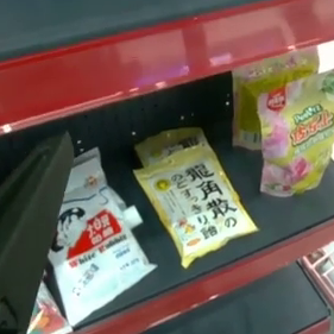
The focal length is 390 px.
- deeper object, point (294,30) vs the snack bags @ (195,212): The snack bags @ (195,212)
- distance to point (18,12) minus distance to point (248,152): -458 millimetres
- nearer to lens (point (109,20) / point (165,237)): Point (109,20)
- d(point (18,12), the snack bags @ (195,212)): 415 millimetres
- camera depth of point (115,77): 251 millimetres
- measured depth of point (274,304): 918 millimetres
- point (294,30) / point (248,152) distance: 453 millimetres
